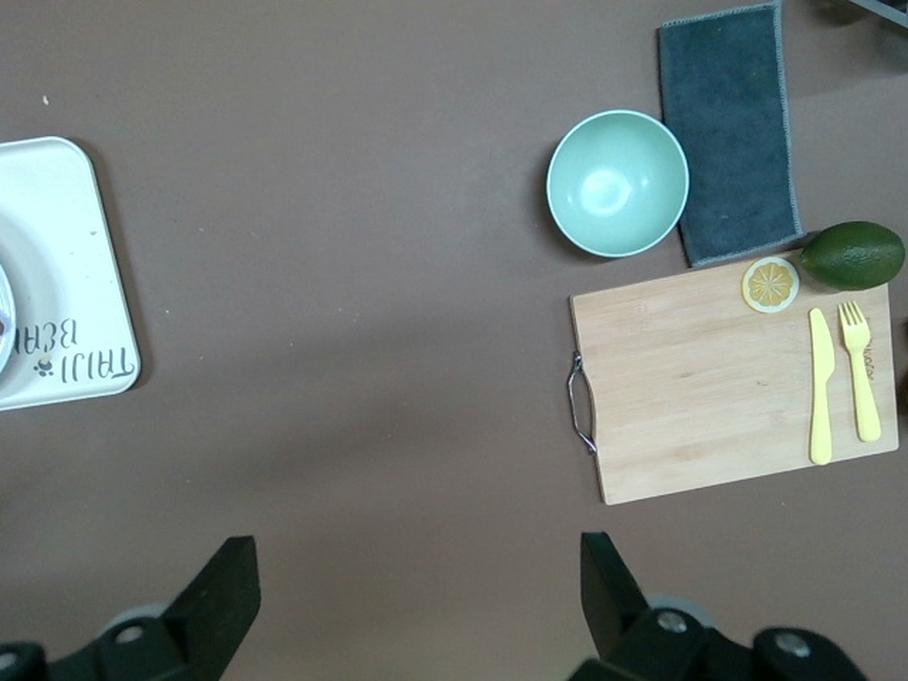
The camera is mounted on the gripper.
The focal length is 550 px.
the mint green bowl est. width: 13.3 centimeters
